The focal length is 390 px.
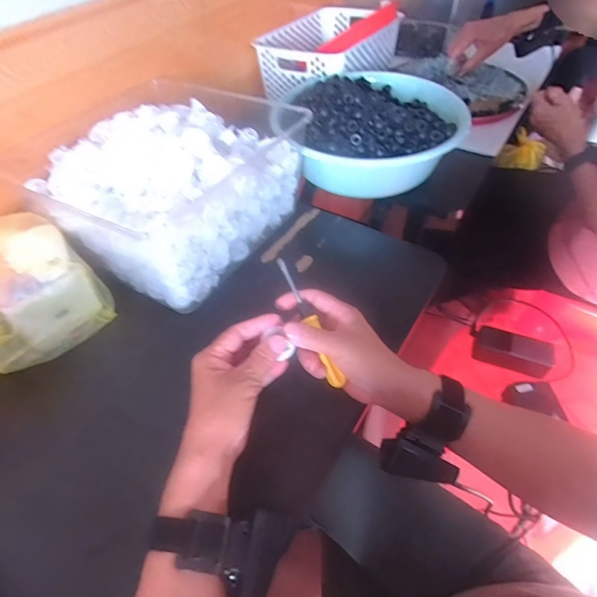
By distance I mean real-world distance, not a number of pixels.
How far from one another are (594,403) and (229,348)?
2.244ft

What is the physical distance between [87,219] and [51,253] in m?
0.085

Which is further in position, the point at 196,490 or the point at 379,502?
the point at 379,502

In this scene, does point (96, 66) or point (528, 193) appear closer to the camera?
point (96, 66)

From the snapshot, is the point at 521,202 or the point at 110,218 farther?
the point at 521,202

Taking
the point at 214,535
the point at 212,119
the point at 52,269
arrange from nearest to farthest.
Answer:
the point at 214,535, the point at 52,269, the point at 212,119

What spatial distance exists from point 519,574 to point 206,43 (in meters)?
0.903

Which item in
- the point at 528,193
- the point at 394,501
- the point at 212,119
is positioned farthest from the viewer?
the point at 528,193

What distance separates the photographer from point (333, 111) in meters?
0.581

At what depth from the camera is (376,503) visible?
496mm

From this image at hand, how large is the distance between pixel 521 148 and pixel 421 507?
73.36 inches

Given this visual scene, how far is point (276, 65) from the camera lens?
0.752 m

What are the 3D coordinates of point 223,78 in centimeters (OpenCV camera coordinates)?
(-14.6, -42.8, 76.4)

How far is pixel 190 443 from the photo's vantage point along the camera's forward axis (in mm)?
300

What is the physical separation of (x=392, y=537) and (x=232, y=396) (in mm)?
312

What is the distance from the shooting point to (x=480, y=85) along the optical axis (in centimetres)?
82.9

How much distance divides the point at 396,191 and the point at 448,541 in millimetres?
463

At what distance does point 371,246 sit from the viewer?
55.5 cm

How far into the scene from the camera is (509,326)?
1.145 meters

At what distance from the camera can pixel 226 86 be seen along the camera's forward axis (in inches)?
30.65

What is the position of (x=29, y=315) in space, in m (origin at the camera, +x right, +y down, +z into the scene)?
(-0.287, 0.018, 0.420)

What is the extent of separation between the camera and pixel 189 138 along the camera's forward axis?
49.1cm

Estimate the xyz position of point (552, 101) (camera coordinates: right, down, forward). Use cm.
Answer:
(47.1, -36.4, 72.7)
